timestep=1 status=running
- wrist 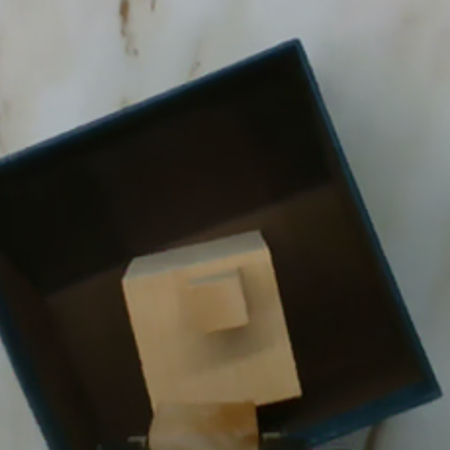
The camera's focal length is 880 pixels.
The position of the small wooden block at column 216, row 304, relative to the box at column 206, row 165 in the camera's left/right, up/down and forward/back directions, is 0.2 inches right, 2.1 inches down and 2.9 inches back.
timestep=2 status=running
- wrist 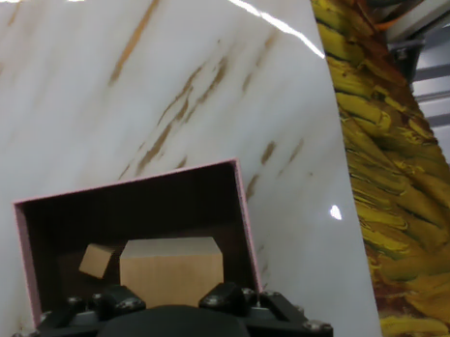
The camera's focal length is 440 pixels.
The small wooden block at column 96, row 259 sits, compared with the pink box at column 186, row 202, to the left in the photo.
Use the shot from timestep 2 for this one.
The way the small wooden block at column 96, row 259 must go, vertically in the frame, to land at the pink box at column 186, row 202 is up.
